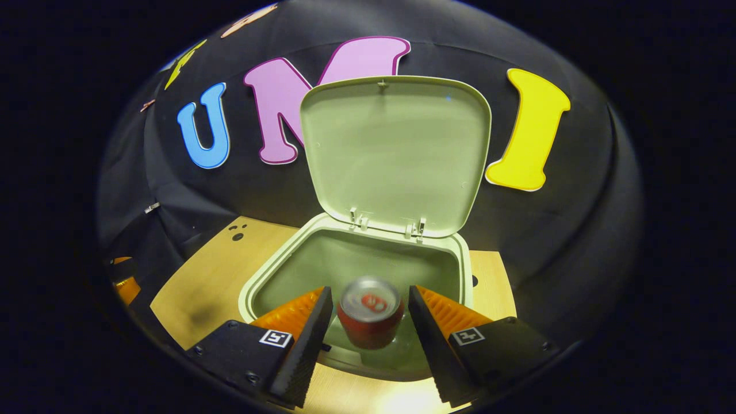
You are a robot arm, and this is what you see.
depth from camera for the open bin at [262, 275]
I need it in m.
0.158 m.
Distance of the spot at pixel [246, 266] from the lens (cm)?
47.0 cm.
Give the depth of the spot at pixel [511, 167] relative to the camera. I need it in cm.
26.3 cm.
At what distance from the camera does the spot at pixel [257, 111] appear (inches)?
11.2 in.
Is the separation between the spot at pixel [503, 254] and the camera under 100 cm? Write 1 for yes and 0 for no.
1
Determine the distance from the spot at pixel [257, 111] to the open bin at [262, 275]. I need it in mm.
368 mm.
